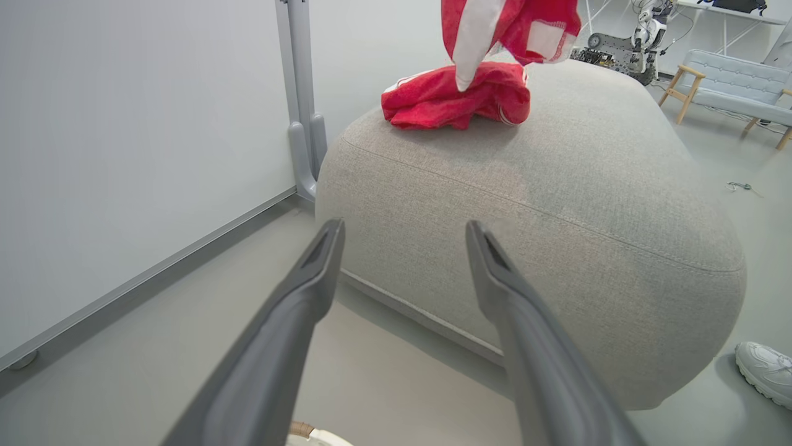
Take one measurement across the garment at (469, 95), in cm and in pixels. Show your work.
Physical span ≈ 18.3 cm
Edges: (381, 103), (528, 91)
Span in the image = sqrt((528 - 381)^2 + (103 - 91)^2) = 147 px
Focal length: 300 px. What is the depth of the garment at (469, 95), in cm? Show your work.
Distance = focal length * physical span / span in the image = 300 * 18.3 / 147 = 37.3 cm
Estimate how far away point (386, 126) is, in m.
0.428
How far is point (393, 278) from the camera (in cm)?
44.7
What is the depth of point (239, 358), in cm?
5.9
